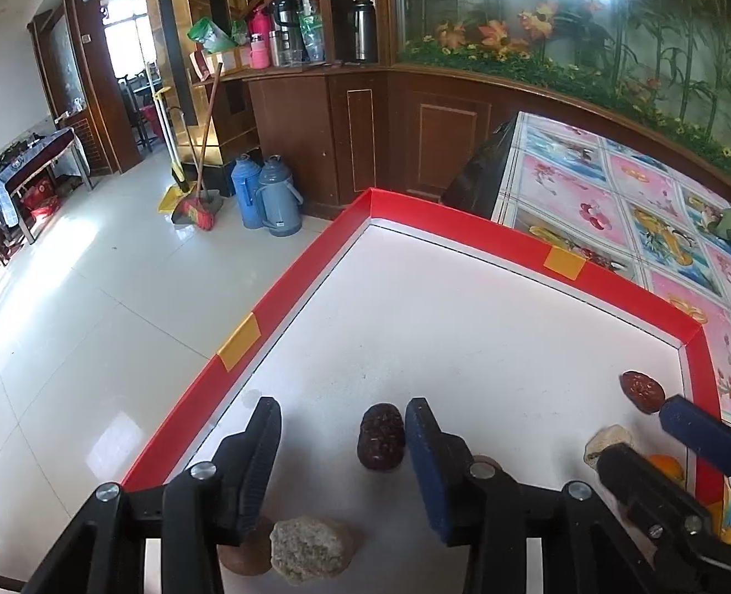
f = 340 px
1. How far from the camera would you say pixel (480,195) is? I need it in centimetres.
Estimated at 28.6 cm.
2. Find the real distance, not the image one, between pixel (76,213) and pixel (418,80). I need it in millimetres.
Just about 2813 mm.
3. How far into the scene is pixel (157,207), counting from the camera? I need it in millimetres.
The camera is 1893 mm from pixel (157,207).
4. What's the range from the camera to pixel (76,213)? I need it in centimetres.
Looks like 205.9 cm.
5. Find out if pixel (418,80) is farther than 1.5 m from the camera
no
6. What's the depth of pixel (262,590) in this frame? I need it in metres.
Maybe 0.085 m.
